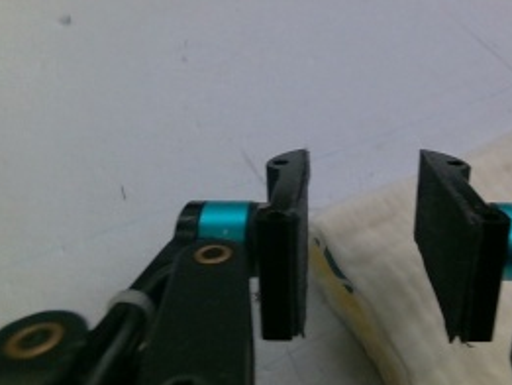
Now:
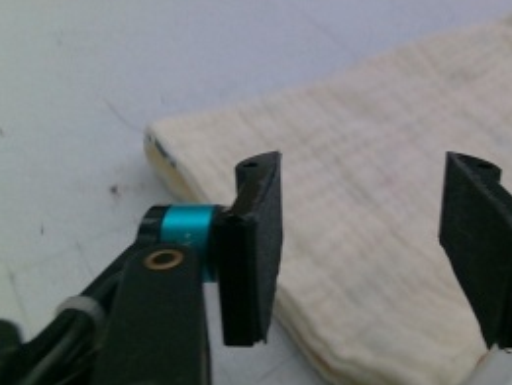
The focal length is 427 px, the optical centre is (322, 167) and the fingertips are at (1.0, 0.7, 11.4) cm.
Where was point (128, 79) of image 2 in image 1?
[265, 117]
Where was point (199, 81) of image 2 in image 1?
[347, 122]
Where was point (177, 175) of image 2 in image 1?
[345, 293]
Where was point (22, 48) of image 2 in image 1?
[143, 65]
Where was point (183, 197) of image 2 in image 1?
[341, 310]
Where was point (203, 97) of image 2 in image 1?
[354, 147]
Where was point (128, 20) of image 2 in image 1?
[259, 28]
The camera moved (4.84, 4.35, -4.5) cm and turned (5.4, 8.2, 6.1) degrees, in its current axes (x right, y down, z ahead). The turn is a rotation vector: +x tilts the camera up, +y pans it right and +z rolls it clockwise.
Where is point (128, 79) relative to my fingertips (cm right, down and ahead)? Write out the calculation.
Same point in image 1: (265, 117)
Lens distortion: small
With the camera's turn undone = (265, 117) rotated by (-5.4, -8.2, -6.1) degrees = (199, 166)
Shift in y = 166 - 79 = 87 px
Pixels from centre = 166 - 167 = -1 px
Depth = (focal length × move down - pixels from centre × move ahead) / shift = (427 × 4.35 - (-1) × (-4.5)) / 87 = (1857.45 - 4.5) / 87 = 1852.95 / 87 = 21.3 cm
Right of the camera = (x - centre x) × depth / focal length = (128 - 322) × 21.3 / 427 = -9.7 cm
Down from the camera = (y - centre y) × depth / focal length = (79 - 167) × 21.3 / 427 = -4.4 cm
From the fingertips = (right, down, depth) - fingertips = (-9.7, -4.4, 21.3) - (1.0, 0.7, 11.4) = (-10.7, -5.1, 9.9) cm
Would the fingertips close on that exact spot? no
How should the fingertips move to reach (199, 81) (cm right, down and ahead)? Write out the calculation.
Same point in image 1: (347, 122)
Lens distortion: small
With the camera's turn undone = (347, 122) rotated by (-5.4, -8.2, -6.1) degrees = (283, 163)
Shift in x = 283 - 199 = 84 px
Pixels from centre = 283 - 322 = -39 px
Depth = (focal length × move right - pixels from centre × move ahead) / shift = (427 × 4.84 - (-39) × (-4.5)) / 84 = (2066.68 - 175.5) / 84 = 1891.18 / 84 = 22.5 cm
Right of the camera = (x - centre x) × depth / focal length = (199 - 322) × 22.5 / 427 = -6.5 cm
Down from the camera = (y - centre y) × depth / focal length = (81 - 167) × 22.5 / 427 = -4.5 cm
From the fingertips = (right, down, depth) - fingertips = (-6.5, -4.5, 22.5) - (1.0, 0.7, 11.4) = (-7.5, -5.2, 11.1) cm
Would the fingertips close on that exact spot? no
